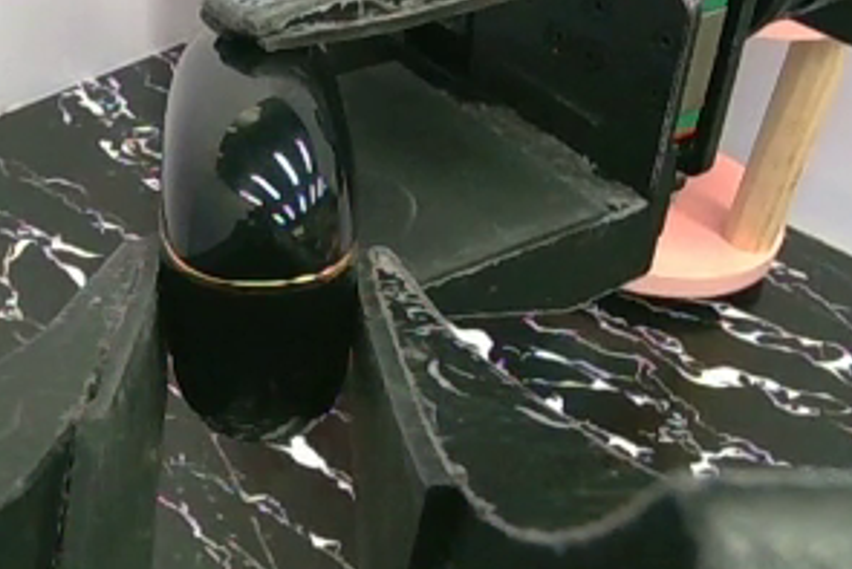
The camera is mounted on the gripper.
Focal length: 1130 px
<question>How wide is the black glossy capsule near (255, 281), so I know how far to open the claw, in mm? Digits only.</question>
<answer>21</answer>
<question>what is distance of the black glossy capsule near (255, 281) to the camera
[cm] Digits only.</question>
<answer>12.1</answer>
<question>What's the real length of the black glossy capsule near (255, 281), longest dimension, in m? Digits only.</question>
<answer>0.046</answer>
